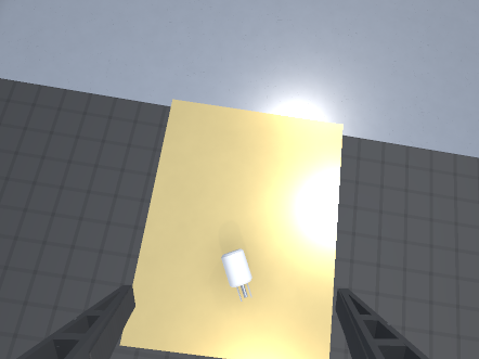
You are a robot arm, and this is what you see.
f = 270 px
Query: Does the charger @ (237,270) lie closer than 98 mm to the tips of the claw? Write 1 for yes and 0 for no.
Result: 0
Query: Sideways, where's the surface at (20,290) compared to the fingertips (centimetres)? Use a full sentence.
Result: The TCP must translate sideways to align with the surface at (20,290), by 27.6 cm left.
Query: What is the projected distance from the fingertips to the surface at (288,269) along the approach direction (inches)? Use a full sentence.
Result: The along-axis distance from the fingertips to the surface at (288,269) works out to 7.7 in.
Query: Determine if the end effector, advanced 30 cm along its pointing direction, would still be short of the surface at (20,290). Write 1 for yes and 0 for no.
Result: 0
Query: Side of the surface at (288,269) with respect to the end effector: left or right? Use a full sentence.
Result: To grasp the surface at (288,269), the jaws have to slide right.
